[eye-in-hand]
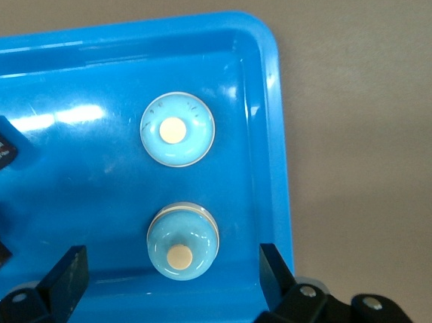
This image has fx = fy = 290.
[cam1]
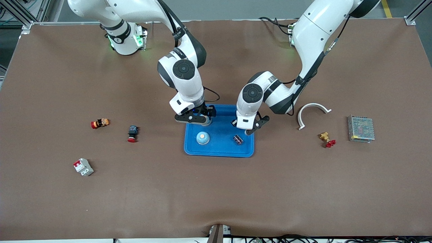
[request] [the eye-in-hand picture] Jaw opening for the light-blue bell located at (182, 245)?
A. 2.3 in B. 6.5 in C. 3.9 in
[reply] A.
